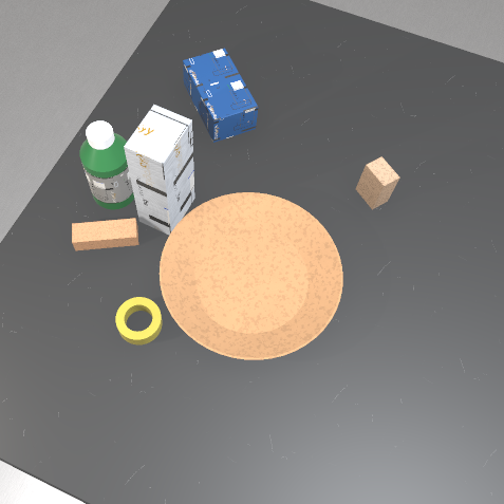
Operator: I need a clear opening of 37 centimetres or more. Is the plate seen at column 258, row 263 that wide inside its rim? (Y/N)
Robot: N
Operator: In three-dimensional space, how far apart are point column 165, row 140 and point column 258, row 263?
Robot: 20 centimetres
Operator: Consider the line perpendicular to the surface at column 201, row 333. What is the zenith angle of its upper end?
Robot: 32°
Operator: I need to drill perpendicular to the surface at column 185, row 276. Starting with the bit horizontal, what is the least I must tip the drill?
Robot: 60°
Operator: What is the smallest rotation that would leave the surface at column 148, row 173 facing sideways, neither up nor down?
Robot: 0°
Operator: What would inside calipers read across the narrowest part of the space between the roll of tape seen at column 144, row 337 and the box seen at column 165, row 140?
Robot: 9 centimetres
